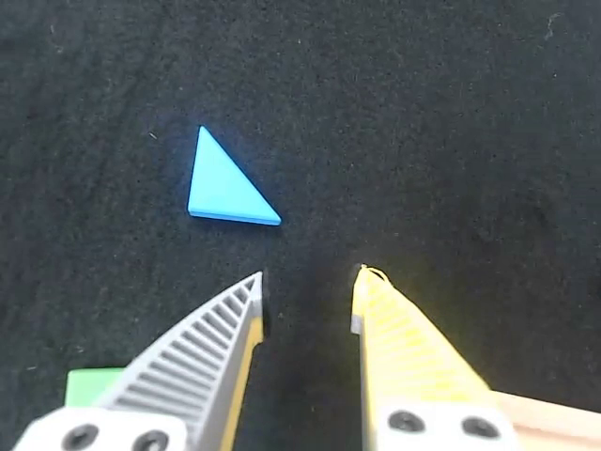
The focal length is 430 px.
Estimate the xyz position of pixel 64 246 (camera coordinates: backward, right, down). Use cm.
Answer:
(-15.3, -8.1, 0.9)

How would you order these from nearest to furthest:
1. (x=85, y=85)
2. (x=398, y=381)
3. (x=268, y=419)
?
1. (x=398, y=381)
2. (x=268, y=419)
3. (x=85, y=85)

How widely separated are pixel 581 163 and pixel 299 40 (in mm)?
136

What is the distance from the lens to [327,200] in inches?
6.72

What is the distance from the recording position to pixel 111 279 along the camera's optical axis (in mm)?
153

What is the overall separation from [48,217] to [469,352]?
164mm

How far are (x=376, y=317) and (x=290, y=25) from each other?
13.6 centimetres

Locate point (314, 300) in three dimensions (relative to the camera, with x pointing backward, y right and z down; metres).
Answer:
(-0.161, 0.009, 0.030)

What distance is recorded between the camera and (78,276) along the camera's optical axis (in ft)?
0.497

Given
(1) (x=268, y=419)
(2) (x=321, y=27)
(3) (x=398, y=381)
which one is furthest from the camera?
(2) (x=321, y=27)

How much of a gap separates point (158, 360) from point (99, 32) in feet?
0.473

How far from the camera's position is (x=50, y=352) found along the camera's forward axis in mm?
144

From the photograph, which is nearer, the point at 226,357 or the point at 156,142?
the point at 226,357

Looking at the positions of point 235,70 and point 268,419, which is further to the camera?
point 235,70

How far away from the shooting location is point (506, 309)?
0.169 m

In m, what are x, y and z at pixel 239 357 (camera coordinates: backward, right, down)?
(-0.106, -0.013, 0.034)

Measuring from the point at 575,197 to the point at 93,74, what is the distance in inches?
8.16

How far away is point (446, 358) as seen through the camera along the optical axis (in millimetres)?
94

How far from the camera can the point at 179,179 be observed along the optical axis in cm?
16.5

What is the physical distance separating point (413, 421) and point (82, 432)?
5.7 cm

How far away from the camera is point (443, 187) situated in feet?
0.585

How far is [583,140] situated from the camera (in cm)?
19.3
